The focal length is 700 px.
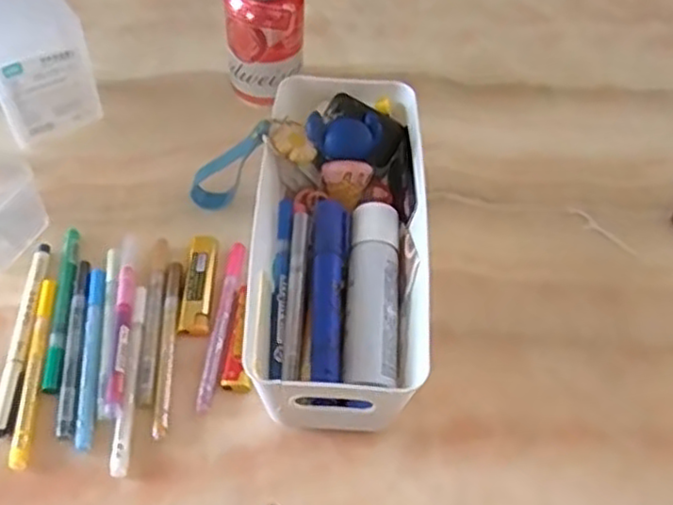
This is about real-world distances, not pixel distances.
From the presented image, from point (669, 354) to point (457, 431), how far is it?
0.163 m

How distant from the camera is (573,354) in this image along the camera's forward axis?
480 mm

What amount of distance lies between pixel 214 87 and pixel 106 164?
0.114m

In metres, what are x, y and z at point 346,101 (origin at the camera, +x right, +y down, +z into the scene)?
(0.007, -0.111, 0.514)

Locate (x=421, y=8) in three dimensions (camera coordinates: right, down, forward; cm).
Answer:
(8.9, -25.6, 73.4)

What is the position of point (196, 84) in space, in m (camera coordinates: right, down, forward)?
(-0.122, -0.147, 0.612)

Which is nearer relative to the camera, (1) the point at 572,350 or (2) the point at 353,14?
(1) the point at 572,350

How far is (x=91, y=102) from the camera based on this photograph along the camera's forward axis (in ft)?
1.908

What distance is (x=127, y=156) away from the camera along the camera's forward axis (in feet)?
1.892

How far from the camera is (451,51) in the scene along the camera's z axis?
69.7 centimetres

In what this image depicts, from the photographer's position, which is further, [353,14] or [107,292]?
[353,14]

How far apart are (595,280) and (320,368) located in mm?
234

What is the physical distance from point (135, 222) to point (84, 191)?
0.183 feet

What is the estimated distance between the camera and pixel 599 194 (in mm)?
582

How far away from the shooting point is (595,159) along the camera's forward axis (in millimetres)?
611

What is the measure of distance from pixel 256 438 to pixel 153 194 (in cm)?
22.1

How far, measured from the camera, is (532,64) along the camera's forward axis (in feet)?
2.289

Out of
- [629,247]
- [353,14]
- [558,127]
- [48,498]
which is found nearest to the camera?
[48,498]

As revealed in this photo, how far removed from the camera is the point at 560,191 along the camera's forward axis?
0.586 m

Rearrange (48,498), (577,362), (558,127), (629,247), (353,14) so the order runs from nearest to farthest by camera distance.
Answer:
(48,498) < (577,362) < (629,247) < (558,127) < (353,14)

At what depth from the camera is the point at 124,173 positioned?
56.5cm

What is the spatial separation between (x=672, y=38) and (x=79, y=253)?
2.069 ft

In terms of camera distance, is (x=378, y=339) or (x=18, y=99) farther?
(x=18, y=99)
